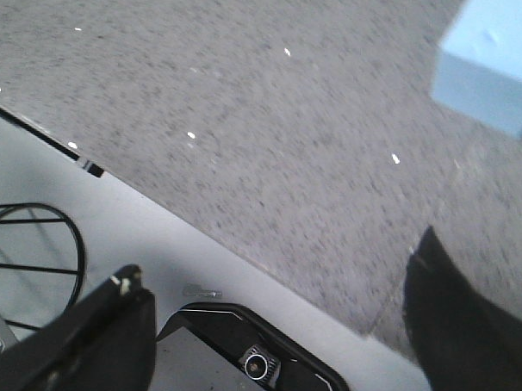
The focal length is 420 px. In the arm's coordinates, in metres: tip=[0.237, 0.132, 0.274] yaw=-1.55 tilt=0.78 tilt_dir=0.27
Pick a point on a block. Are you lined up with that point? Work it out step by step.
Block: pixel (490, 61)
Where the gripper would land if lowered vertically: (341, 323)
Gap right in the image ≈ 0.100 m
Gap up in the image ≈ 0.132 m
Image right, in the arm's axes = (cos(yaw), sin(yaw)) = (cos(-1.55), sin(-1.55)) = (0.021, -1.000)
Image up, in the arm's axes = (-sin(yaw), cos(yaw)) = (1.000, 0.021)
Move = gap right × image right + gap up × image up = 0.100 × (0.021, -1.000) + 0.132 × (1.000, 0.021) = (0.134, -0.097) m
New position = tip + move = (0.237, 0.132) + (0.134, -0.097) = (0.371, 0.035) m
Distance to move = √(0.134² + (-0.097)²) = 0.165 m
Lined up (within 0.02 m)? 0.165 ≥ 0.02, so no
